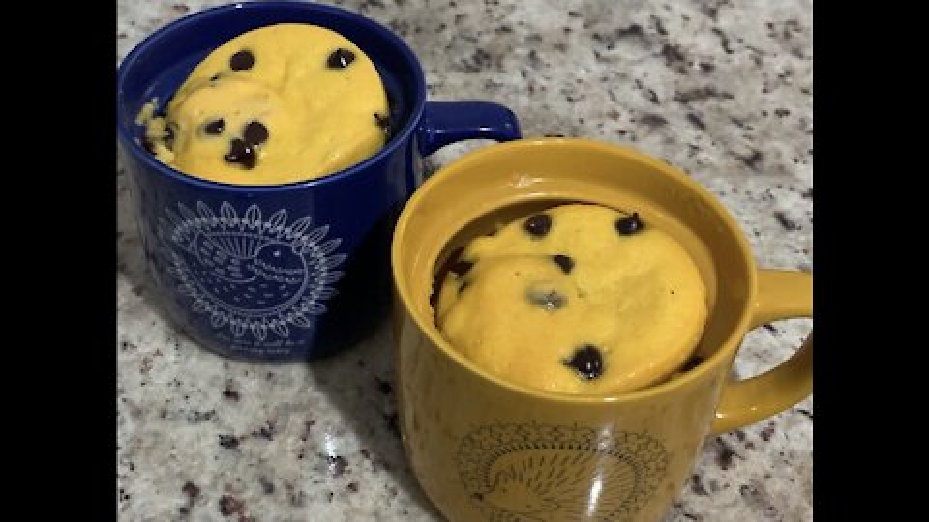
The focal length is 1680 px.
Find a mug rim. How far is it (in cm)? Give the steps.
Location: (577, 149)
Endpoints: (395, 234), (755, 296)
Apparent size = sqrt((755 - 395)**2 + (296 - 234)**2) = 365 px
Physical size ~ 9.7 cm
Depth = focal length * physical size / apparent size = 1680 * 9.7 / 365 = 44.6 cm
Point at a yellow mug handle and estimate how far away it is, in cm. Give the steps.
Location: (786, 374)
Endpoints: (748, 424), (798, 273)
Apparent size = sqrt((798 - 748)**2 + (424 - 273)**2) = 159 px
Physical size ~ 4.2 cm
Depth = focal length * physical size / apparent size = 1680 * 4.2 / 159 = 44.4 cm
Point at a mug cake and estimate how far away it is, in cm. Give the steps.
Location: (575, 302)
Endpoints: (438, 298), (705, 304)
Apparent size = sqrt((705 - 438)**2 + (304 - 298)**2) = 267 px
Physical size ~ 6.7 cm
Depth = focal length * physical size / apparent size = 1680 * 6.7 / 267 = 42.2 cm
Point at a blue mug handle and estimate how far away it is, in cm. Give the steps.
Location: (465, 124)
Endpoints: (420, 128), (517, 120)
Apparent size = sqrt((517 - 420)**2 + (128 - 120)**2) = 97 px
Physical size ~ 2.8 cm
Depth = focal length * physical size / apparent size = 1680 * 2.8 / 97 = 48.5 cm
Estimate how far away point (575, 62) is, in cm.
59.9
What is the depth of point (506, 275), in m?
0.425
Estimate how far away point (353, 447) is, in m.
0.479
